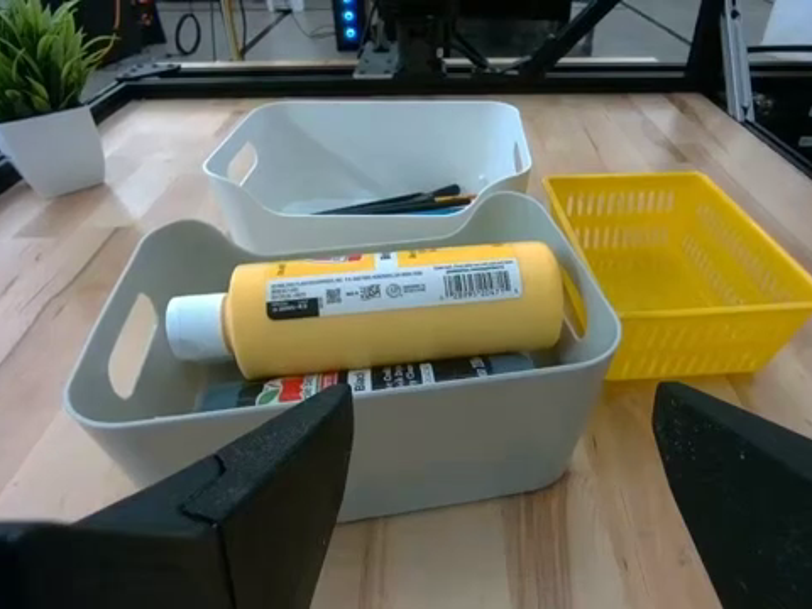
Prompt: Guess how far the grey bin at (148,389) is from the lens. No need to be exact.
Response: 22 cm

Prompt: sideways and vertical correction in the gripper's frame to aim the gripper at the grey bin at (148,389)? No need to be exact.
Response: Left by 14 cm, down by 5 cm

